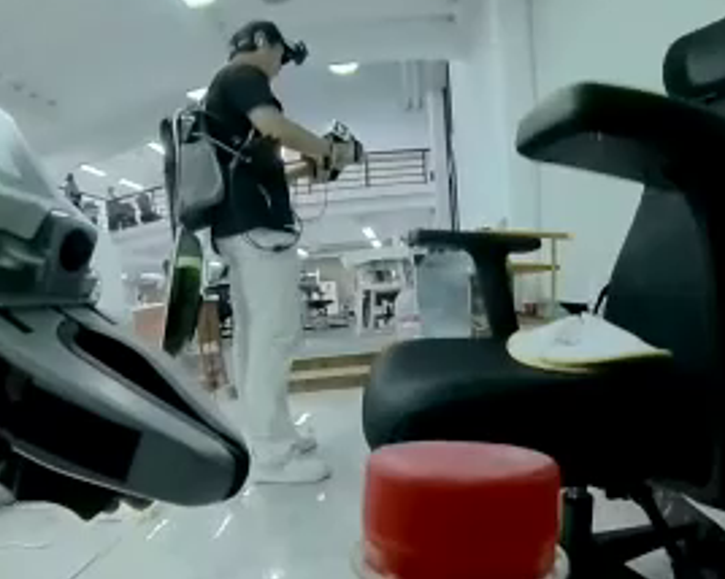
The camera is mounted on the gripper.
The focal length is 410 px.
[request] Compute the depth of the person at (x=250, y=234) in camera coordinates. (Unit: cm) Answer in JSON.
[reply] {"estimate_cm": 128.5}
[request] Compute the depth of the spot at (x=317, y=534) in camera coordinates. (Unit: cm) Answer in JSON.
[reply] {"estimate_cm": 94.0}
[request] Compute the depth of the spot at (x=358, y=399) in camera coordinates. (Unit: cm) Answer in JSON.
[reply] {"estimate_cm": 249.8}
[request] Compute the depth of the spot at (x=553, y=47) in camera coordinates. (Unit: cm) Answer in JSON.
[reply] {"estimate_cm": 194.1}
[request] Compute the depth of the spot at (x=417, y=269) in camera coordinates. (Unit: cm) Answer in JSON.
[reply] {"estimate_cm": 231.5}
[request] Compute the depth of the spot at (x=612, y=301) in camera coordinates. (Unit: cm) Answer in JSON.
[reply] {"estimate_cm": 73.2}
